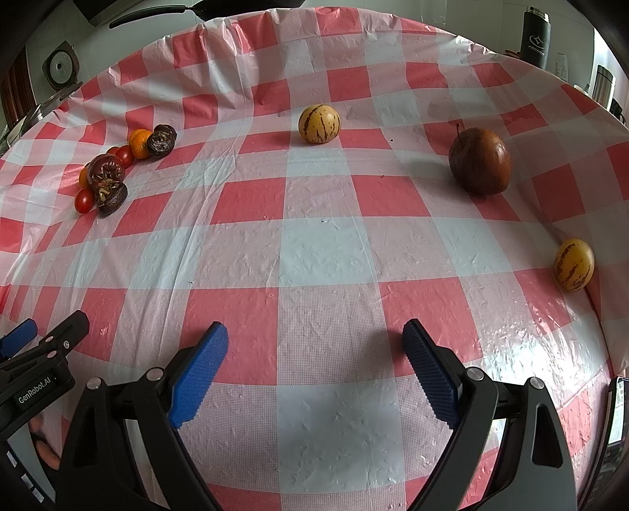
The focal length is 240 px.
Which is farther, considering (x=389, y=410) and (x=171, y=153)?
(x=171, y=153)

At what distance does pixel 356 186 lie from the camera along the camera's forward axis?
0.19 metres

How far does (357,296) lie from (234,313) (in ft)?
0.22

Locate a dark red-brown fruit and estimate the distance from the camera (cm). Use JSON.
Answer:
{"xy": [480, 161], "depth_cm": 16.2}

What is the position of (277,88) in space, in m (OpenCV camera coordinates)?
(-0.054, -0.243, 0.275)

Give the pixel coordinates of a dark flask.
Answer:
(533, 35)

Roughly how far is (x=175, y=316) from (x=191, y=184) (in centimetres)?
14.0

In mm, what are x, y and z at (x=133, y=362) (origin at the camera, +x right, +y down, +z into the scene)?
(-108, 60, 103)

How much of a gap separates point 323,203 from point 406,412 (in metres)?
0.15

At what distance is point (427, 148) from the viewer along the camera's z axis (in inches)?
9.64

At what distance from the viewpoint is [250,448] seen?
0.08 metres

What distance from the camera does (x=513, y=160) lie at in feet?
0.62

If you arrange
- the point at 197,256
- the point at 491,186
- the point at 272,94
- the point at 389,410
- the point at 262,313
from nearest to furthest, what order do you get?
the point at 389,410
the point at 262,313
the point at 197,256
the point at 491,186
the point at 272,94

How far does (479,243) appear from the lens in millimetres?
154

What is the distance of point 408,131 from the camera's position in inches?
10.18

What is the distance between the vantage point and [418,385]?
9.9cm

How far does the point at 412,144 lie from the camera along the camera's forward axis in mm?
249

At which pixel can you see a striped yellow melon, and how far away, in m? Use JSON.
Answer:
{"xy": [319, 124], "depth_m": 0.219}

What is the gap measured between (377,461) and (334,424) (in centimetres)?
2.8

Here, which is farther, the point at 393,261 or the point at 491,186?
the point at 491,186
